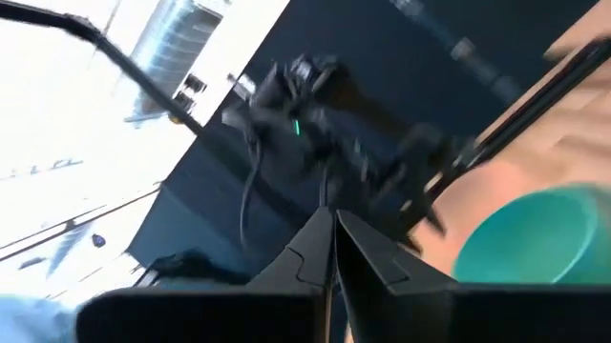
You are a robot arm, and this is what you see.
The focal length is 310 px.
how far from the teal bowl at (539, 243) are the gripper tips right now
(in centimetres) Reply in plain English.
The distance from the fingertips to the teal bowl at (539, 243) is 33.7 centimetres.
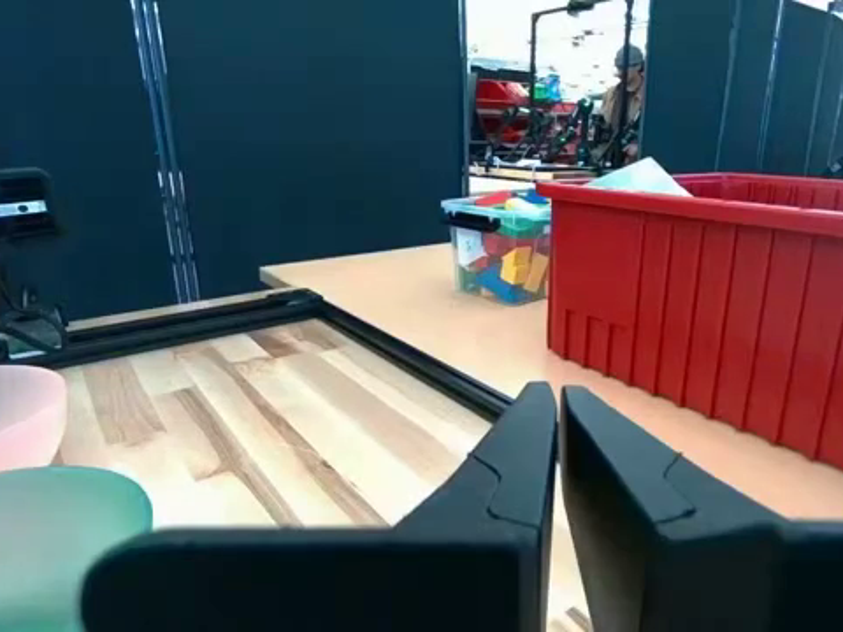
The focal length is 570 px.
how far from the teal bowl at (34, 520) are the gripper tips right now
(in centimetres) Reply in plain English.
The distance from the fingertips to the teal bowl at (34, 520) is 33.0 centimetres.
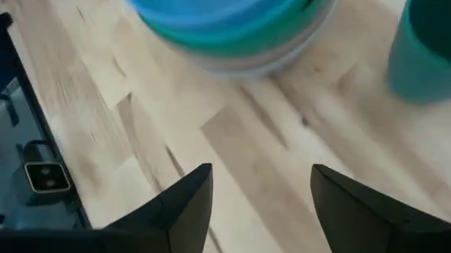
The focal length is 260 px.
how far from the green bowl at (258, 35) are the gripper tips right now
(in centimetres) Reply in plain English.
The distance from the fingertips to the green bowl at (258, 35) is 10.5 centimetres.
